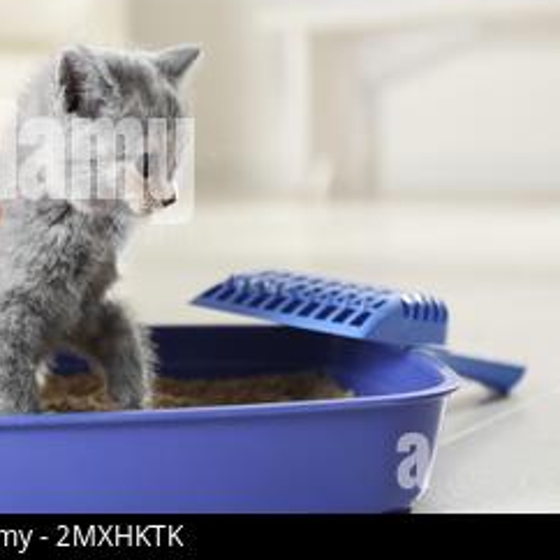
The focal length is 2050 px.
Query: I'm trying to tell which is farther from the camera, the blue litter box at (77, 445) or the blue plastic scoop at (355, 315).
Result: blue plastic scoop
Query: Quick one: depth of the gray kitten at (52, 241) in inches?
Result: 41.3
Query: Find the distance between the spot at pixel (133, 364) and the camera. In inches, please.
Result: 44.7
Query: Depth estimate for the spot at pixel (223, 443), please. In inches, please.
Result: 38.2
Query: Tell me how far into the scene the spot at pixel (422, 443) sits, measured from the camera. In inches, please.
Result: 40.0
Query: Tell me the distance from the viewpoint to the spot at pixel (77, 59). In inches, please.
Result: 39.5
